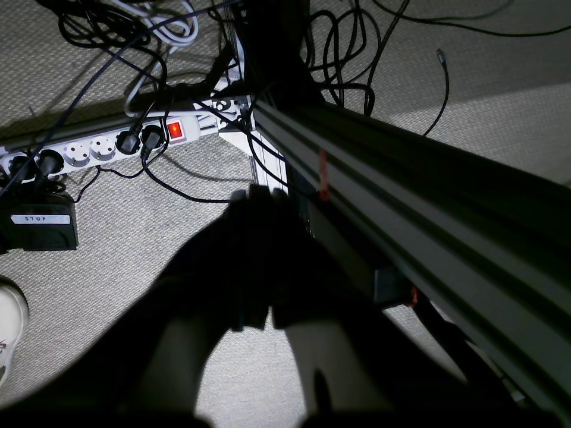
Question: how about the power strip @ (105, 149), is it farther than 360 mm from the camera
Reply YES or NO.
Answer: YES

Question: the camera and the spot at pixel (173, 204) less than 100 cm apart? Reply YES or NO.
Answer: YES

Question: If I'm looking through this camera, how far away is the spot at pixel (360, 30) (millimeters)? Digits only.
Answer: 586

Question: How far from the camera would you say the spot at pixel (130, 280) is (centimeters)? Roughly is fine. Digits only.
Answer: 65

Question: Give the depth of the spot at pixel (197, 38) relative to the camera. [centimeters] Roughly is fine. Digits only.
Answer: 50

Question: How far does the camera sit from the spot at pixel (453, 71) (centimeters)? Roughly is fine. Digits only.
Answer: 67

